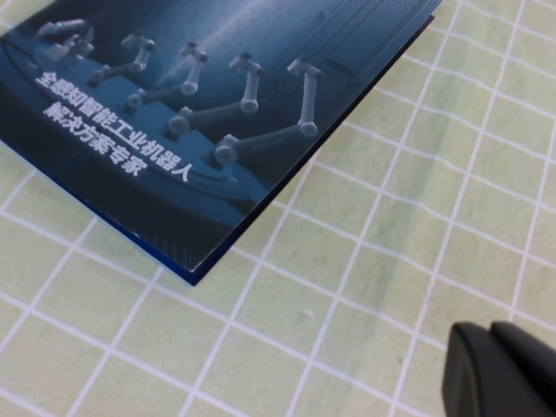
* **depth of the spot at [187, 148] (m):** 0.326
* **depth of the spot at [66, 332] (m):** 0.271
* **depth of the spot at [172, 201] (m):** 0.308
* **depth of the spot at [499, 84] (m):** 0.392
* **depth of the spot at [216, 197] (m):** 0.313
